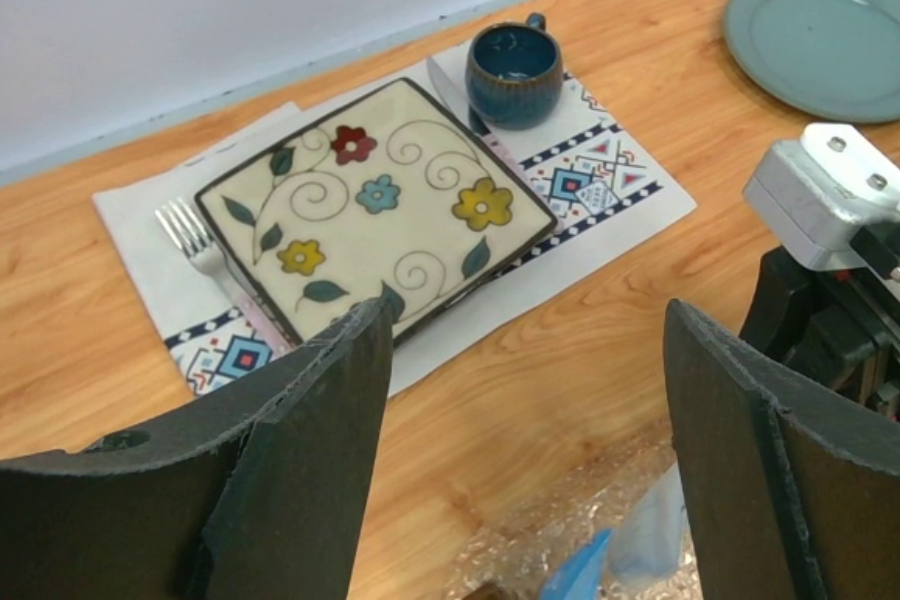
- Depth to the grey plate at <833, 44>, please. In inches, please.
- roughly 26.6 in
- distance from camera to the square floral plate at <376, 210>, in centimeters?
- roughly 54.4 cm
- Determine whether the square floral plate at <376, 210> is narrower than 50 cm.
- yes
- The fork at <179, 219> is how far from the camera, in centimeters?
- roughly 53.3 cm
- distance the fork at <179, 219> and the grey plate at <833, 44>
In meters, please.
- roughly 0.629 m
